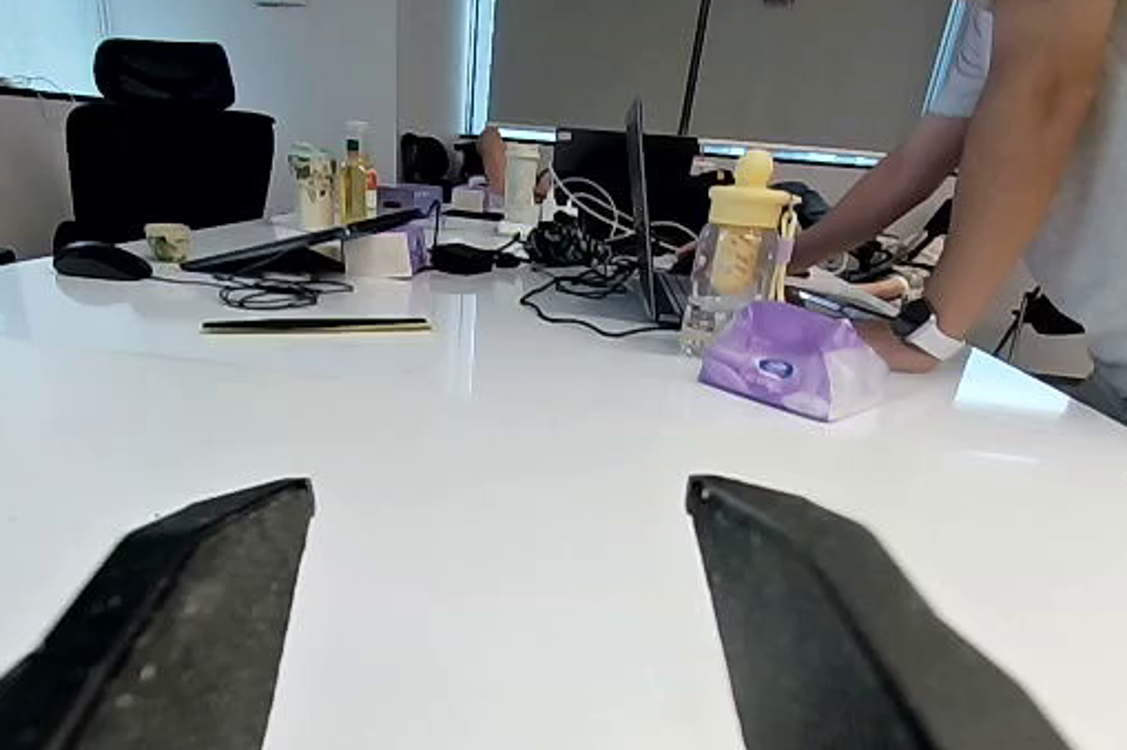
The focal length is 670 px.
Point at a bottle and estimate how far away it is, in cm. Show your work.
Location: (740, 235)
Edges: (708, 343), (763, 151)
Span in the image = √((763 - 708)² + (343 - 151)²) = 200 px
Real span ≈ 17.2 cm
Distance from the camera = focal length × real span / span in the image = 670 × 17.2 / 200 = 57.6 cm
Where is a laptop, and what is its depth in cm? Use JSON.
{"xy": [660, 290], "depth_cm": 75.3}
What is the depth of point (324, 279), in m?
0.79
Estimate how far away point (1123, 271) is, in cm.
57.5
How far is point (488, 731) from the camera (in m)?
0.20
